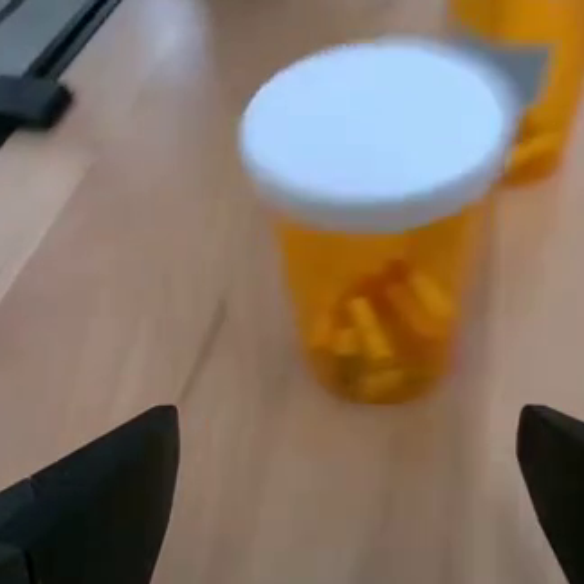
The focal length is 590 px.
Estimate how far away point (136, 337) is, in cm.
16.0
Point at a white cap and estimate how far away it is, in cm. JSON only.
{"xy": [379, 125], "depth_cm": 9.6}
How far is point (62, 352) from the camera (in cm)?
16.0
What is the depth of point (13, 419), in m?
0.15
